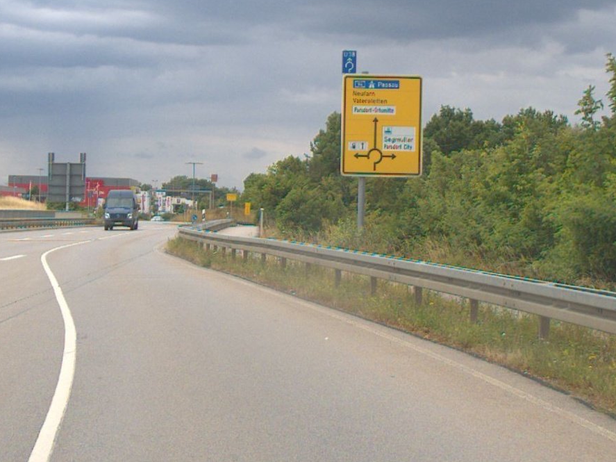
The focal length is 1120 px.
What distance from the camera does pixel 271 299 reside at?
59.3 feet

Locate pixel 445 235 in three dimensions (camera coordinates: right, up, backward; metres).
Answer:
(3.39, -0.08, -28.34)

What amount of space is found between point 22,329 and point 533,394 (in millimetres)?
6749

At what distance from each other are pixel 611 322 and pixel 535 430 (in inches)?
92.9

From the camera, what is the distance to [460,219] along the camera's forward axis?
2634 centimetres

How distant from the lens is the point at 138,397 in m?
8.95

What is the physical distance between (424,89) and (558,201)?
36.8 feet

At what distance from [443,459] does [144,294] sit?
40.9 feet

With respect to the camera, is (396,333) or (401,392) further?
(396,333)

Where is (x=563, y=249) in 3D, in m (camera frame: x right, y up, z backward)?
(4.45, -0.30, -20.24)

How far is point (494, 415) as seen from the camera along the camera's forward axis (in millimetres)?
8387

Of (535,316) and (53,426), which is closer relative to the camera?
(53,426)

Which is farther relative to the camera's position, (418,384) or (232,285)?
(232,285)

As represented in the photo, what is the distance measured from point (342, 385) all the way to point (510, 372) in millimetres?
1858

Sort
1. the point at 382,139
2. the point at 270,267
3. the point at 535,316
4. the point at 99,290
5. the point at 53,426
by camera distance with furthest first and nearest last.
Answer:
the point at 382,139
the point at 270,267
the point at 99,290
the point at 535,316
the point at 53,426

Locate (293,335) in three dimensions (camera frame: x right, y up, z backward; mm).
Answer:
(-179, -1170, -13357)

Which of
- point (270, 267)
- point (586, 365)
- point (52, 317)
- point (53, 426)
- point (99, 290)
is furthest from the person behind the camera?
point (270, 267)

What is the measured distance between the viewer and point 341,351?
1191 centimetres

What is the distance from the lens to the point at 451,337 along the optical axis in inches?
515

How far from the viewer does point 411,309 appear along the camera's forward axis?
14.6 meters

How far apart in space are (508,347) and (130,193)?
214ft

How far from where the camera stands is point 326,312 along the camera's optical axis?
52.8 ft

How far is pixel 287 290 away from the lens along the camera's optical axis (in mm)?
20091
